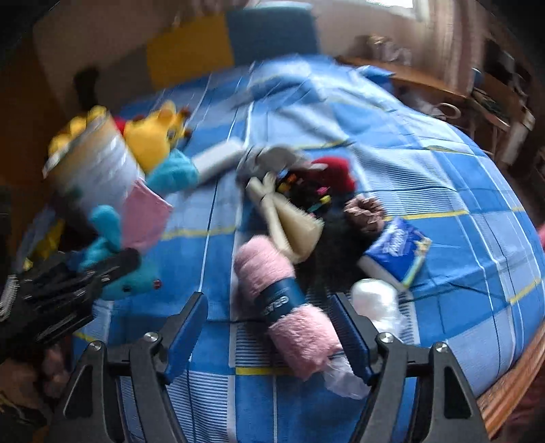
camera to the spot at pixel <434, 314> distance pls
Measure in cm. 15.1
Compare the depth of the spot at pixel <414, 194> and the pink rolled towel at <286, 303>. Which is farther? spot at pixel <414, 194>
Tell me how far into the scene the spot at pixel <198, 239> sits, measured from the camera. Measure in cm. 24.7
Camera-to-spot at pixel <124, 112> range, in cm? 52.9
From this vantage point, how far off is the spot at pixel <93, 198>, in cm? 19.4
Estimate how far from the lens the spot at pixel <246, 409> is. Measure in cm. 13.5
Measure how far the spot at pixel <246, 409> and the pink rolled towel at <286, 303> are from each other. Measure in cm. 10.5
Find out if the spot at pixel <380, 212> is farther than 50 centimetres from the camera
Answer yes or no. no
